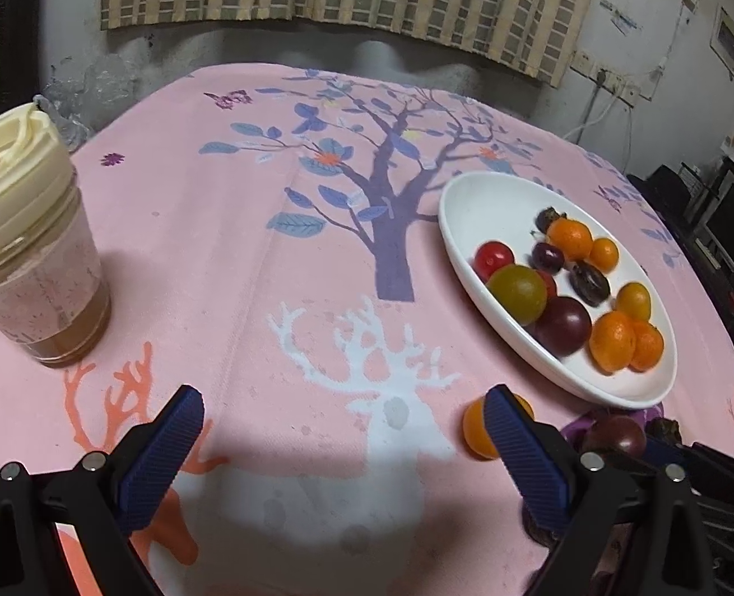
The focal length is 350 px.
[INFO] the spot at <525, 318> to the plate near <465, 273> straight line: 46 millimetres.
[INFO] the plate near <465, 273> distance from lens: 196 millimetres.
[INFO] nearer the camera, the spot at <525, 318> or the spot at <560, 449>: The spot at <560, 449>.
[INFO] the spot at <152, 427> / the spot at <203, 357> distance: 87 millimetres.
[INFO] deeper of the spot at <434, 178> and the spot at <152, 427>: The spot at <434, 178>.
